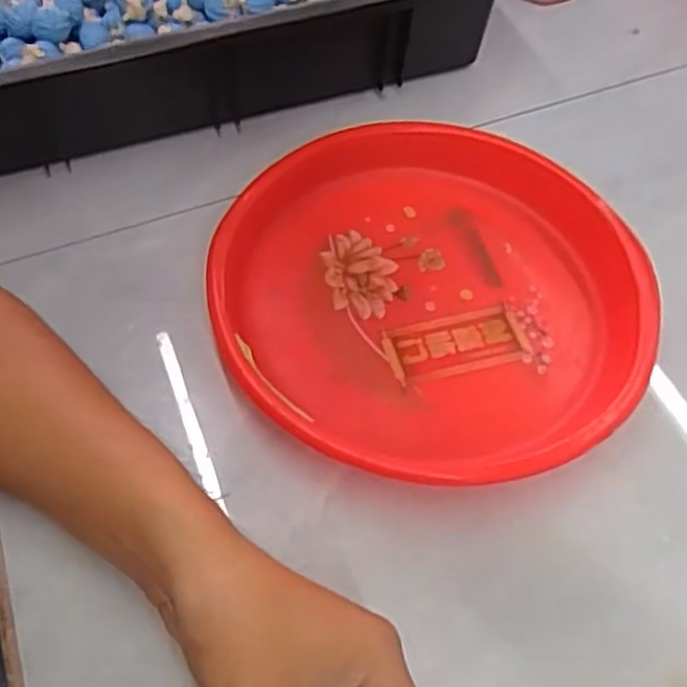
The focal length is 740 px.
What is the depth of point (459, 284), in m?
0.434
